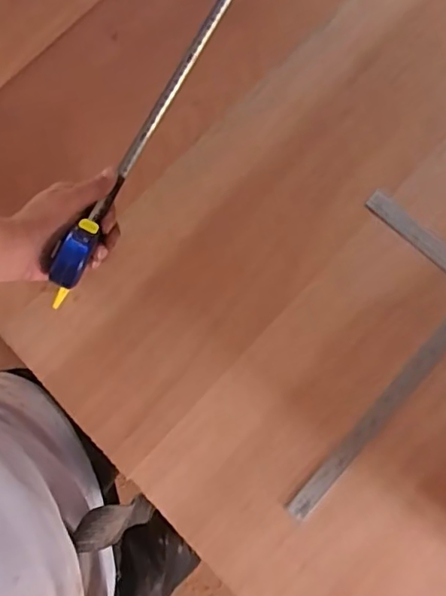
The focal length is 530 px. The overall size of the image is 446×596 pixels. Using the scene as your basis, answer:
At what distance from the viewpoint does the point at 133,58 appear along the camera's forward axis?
0.610m

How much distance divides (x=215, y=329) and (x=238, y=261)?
7.8 centimetres

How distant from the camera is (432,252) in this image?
1.854 feet

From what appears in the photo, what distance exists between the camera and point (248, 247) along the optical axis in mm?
576

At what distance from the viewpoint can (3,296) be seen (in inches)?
22.51

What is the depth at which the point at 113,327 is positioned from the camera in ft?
1.857

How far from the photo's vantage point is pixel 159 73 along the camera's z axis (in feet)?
2.008

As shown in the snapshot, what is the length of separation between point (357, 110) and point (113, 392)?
415 mm

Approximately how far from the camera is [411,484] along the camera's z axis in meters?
0.535

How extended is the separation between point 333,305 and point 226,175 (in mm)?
188

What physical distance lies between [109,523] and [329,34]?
0.561 meters

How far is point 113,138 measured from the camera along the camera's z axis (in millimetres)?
618

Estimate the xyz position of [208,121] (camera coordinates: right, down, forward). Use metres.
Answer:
(-0.017, -0.208, 0.589)

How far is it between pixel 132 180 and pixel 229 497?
1.132 ft

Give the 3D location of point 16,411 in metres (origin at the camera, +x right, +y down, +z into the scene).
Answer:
(-0.196, 0.102, 0.511)

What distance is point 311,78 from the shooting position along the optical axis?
595 mm

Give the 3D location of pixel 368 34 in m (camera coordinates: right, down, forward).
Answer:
(0.175, -0.320, 0.604)

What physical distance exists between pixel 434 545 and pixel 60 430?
38.2 centimetres
